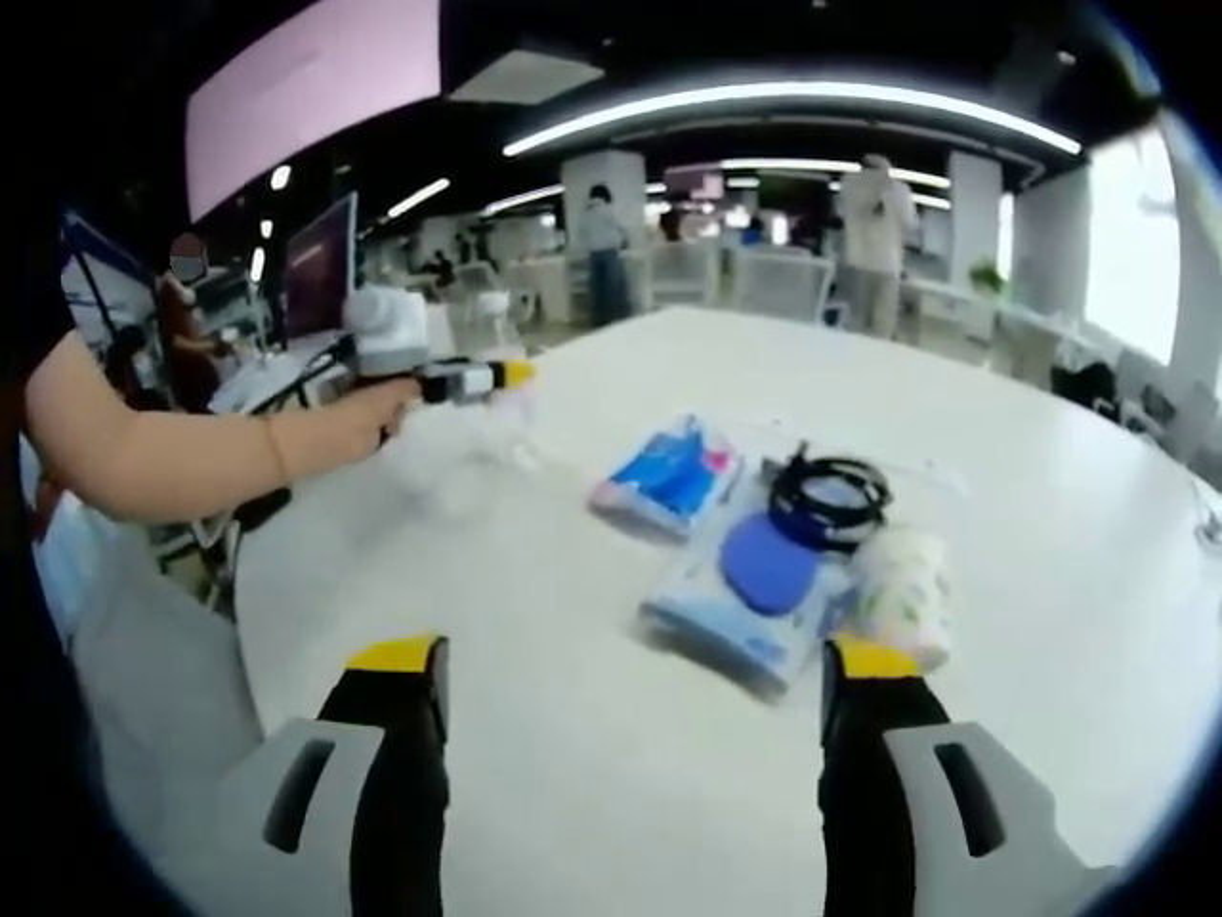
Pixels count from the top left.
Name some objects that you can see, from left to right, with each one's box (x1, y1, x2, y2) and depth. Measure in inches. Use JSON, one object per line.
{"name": "black computer monitor", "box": [283, 193, 357, 342], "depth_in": 18.6}
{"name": "clear plastic bottle", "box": [460, 290, 525, 359], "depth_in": 14.6}
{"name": "light blue plastic packet", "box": [590, 415, 741, 537], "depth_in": 13.8}
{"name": "white office chair", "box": [647, 241, 718, 309], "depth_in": 105.3}
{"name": "blue round object", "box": [720, 512, 819, 617], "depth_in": 10.5}
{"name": "white office chair", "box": [733, 248, 834, 323], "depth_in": 56.5}
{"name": "black coiled cable", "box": [768, 443, 892, 554], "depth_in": 11.4}
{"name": "white patterned paper roll", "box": [852, 525, 951, 672], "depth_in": 7.4}

